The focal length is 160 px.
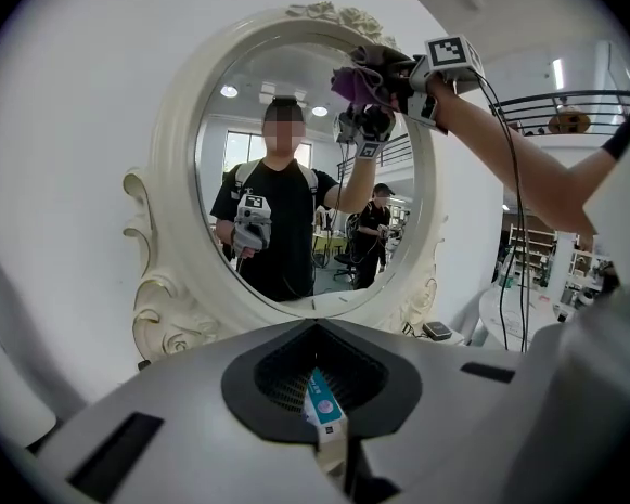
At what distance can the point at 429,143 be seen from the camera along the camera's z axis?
11.39 inches

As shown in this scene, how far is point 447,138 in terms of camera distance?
0.31 metres

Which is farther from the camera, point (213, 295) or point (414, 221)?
point (414, 221)

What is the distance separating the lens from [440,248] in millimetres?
367

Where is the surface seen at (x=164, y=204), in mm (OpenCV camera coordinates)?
(-168, -51, 139)

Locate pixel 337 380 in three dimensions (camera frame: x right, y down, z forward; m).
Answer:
(0.014, 0.079, 0.085)

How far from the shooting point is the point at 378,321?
317 millimetres

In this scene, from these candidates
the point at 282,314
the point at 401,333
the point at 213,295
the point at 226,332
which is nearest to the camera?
the point at 213,295

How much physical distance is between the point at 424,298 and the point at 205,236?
48.2 cm

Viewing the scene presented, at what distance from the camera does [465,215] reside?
41.8 centimetres

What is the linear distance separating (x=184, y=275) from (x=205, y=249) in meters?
0.04

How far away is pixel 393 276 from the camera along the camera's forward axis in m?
0.35

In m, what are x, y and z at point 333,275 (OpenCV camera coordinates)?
(0.395, 0.516, 3.485)

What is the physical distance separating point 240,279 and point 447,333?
50.9 cm

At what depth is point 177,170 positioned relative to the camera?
0.449 ft

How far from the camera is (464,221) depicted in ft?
1.37

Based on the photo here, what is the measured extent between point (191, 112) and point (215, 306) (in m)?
0.24

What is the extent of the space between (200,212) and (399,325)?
1.562 feet

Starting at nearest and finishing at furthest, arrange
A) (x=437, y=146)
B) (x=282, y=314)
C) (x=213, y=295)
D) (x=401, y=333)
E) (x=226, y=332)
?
(x=213, y=295) < (x=226, y=332) < (x=282, y=314) < (x=437, y=146) < (x=401, y=333)

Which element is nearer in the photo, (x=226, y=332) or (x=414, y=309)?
(x=226, y=332)

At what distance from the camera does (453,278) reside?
0.46 meters

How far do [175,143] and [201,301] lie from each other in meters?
0.19

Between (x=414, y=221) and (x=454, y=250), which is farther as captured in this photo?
(x=454, y=250)
